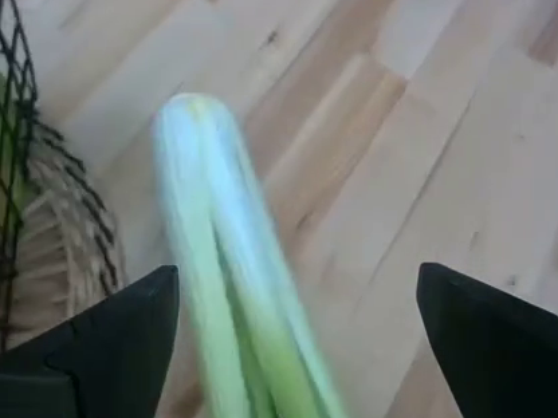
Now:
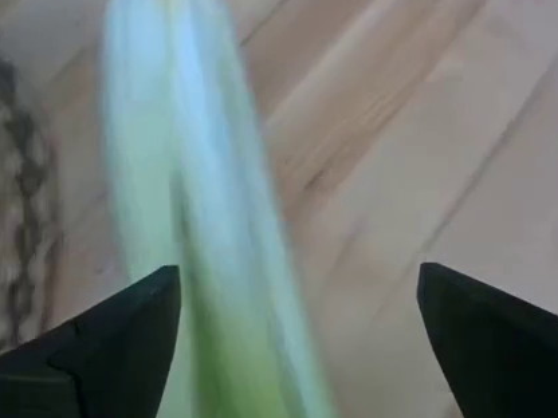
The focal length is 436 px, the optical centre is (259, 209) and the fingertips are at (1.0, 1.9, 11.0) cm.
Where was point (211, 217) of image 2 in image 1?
[240, 254]
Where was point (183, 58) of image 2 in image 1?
[210, 150]
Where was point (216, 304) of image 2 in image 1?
[250, 312]
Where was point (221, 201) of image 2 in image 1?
[246, 243]
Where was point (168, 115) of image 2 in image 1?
[206, 190]
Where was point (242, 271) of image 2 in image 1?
[264, 287]
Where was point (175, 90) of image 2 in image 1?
[208, 172]
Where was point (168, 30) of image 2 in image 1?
[200, 136]
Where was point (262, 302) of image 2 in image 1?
[278, 307]
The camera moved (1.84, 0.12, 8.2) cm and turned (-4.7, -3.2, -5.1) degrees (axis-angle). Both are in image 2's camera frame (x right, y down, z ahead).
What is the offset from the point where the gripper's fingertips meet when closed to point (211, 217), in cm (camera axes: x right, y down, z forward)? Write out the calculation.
In image 1: (240, 254)
Lens distortion: small
Without the rotation = (240, 254) rotated by (4.7, 3.2, 5.1) degrees = (262, 217)
Disparity in x = 262 - 211 = 51 px
Pixels from centre = 262 - 259 = 3 px
Depth = (focal length * move right - pixels from centre * move ahead) / disparity = (436 * 1.84 - 3 * 8.2) / 51 = (802.24 - 24.6) / 51 = 777.64 / 51 = 15.2 cm
Right of the camera = (x - centre x) * depth / focal length = (211 - 259) * 15.2 / 436 = -1.7 cm
Down from the camera = (y - centre y) * depth / focal length = (217 - 209) * 15.2 / 436 = 0.3 cm
From the fingertips = (right, down, depth) - fingertips = (-1.7, 0.3, 15.2) - (1.0, 1.9, 11.0) = (-2.7, -1.6, 4.2) cm
Between the fingers? no
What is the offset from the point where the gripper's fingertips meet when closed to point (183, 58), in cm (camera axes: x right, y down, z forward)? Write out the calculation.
In image 1: (210, 150)
Lens distortion: small
Without the rotation = (210, 150) rotated by (4.7, 3.2, 5.1) degrees = (241, 110)
Disparity in x = 241 - 183 = 58 px
Pixels from centre = 241 - 259 = -18 px
Depth = (focal length * move right - pixels from centre * move ahead) / disparity = (436 * 1.84 - (-18) * 8.2) / 58 = (802.24 - (-147.6)) / 58 = 949.84 / 58 = 16.4 cm
Right of the camera = (x - centre x) * depth / focal length = (183 - 259) * 16.4 / 436 = -2.9 cm
Down from the camera = (y - centre y) * depth / focal length = (58 - 209) * 16.4 / 436 = -5.7 cm
From the fingertips = (right, down, depth) - fingertips = (-2.9, -5.7, 16.4) - (1.0, 1.9, 11.0) = (-3.9, -7.6, 5.4) cm
Between the fingers? no
